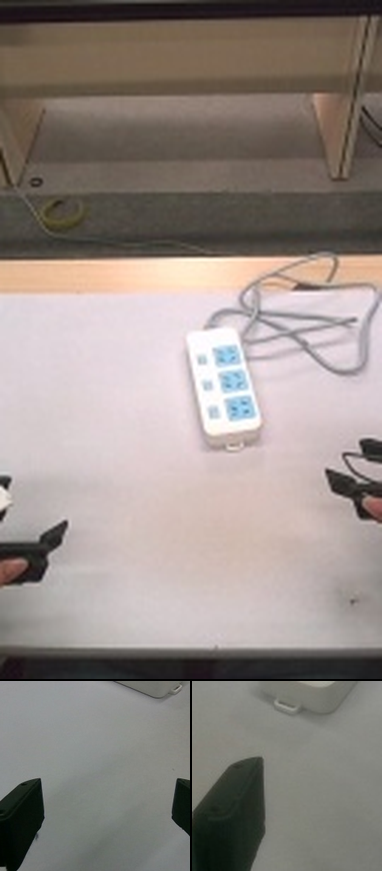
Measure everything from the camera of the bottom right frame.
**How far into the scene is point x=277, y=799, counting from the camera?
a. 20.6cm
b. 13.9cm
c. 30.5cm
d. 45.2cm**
a.

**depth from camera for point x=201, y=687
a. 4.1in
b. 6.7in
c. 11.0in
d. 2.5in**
c.

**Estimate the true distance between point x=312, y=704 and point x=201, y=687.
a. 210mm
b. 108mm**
b.

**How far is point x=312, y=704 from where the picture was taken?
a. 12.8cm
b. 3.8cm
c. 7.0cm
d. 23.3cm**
d.

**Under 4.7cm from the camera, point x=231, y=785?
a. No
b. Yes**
a.

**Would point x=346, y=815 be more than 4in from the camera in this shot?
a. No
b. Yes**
b.

